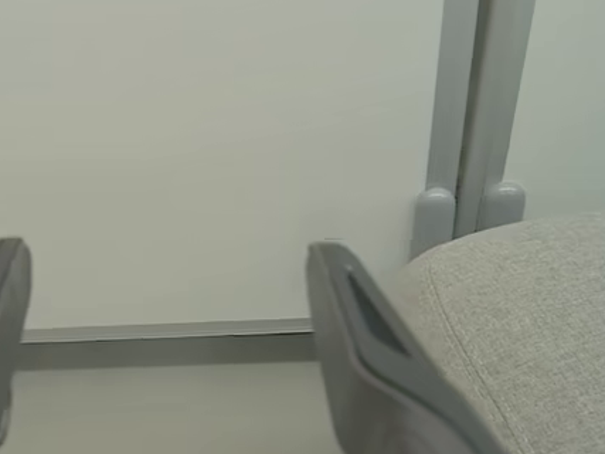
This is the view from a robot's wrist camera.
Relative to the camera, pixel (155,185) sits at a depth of 74.1 centimetres.
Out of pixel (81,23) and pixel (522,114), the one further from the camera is pixel (522,114).
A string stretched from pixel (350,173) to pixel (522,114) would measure 17.7 centimetres.
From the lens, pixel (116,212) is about 74.9 centimetres away.
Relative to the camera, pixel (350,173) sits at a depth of 76.7 centimetres.
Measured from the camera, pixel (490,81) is 74.3 centimetres away.
